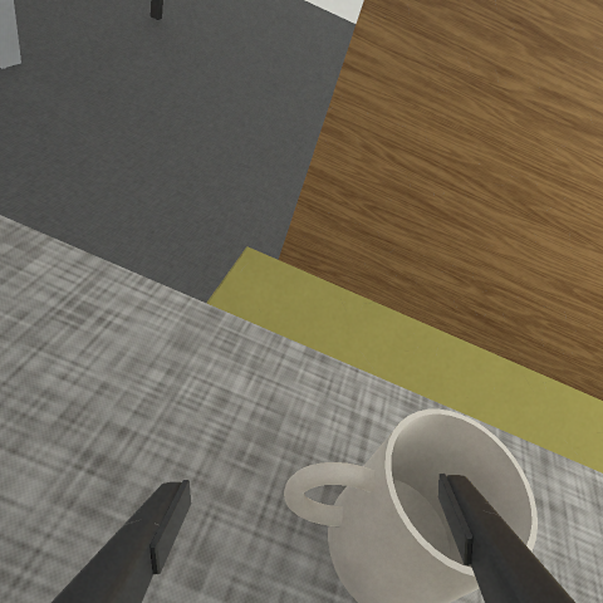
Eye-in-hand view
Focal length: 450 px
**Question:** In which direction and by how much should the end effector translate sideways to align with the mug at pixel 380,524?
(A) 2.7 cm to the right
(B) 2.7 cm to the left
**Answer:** (A) 2.7 cm to the right

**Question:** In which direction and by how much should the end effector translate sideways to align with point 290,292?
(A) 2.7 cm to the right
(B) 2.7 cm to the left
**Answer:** (B) 2.7 cm to the left

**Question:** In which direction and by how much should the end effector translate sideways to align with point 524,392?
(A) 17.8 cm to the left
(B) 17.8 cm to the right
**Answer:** (B) 17.8 cm to the right

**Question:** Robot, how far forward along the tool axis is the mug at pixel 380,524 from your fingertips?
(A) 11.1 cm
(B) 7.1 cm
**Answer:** (B) 7.1 cm

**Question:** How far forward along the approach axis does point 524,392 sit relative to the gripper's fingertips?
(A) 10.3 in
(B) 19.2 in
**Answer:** (A) 10.3 in

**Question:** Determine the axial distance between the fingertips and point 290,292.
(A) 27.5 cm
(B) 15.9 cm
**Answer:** (A) 27.5 cm

